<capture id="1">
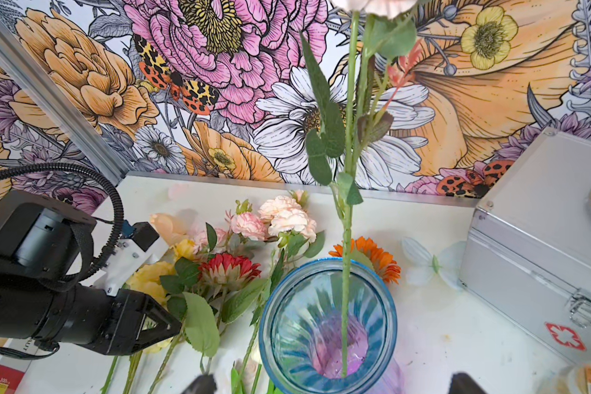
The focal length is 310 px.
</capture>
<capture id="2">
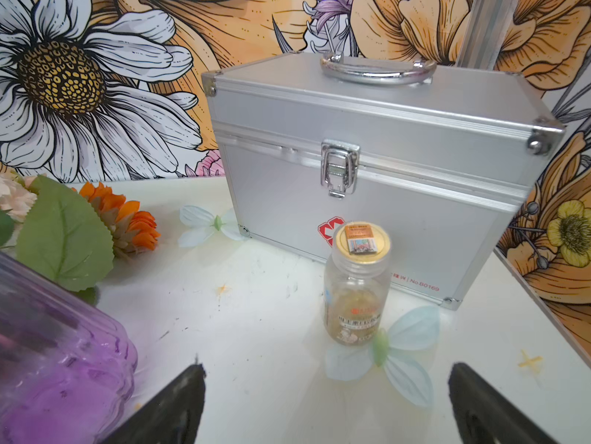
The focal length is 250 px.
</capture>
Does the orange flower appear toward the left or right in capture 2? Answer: left
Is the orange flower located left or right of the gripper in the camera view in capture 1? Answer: right
